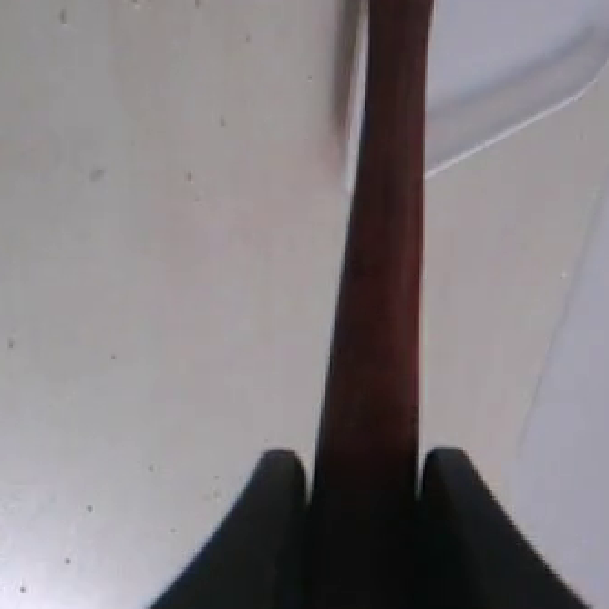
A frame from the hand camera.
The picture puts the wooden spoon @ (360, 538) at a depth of 10 centimeters.
